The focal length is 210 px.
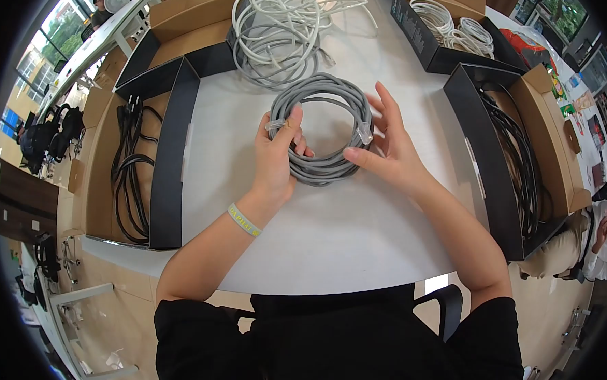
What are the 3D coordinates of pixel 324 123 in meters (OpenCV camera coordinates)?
(0.032, -0.103, 0.312)

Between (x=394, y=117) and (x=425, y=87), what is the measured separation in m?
0.185

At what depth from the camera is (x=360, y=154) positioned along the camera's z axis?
0.214m

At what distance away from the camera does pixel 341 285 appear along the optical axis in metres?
0.271

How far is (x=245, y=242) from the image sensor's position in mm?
248

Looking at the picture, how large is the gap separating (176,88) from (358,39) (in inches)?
14.38

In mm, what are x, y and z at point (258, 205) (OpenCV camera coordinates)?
(-53, 19, 247)

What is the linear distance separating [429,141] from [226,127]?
0.340 m

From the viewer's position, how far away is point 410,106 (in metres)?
0.308

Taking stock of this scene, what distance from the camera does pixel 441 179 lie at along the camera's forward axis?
10.96 inches

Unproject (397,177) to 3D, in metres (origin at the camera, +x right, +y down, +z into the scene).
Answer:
(0.101, -0.013, 0.212)

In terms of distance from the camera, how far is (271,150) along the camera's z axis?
0.227 meters

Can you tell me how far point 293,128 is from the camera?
0.223 meters

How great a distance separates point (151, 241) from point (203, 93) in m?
0.286

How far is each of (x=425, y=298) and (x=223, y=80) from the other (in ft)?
2.375

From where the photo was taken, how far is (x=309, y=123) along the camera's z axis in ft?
1.032

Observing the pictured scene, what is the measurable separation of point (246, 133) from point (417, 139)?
0.277 metres

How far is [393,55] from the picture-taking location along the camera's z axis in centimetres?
33.1
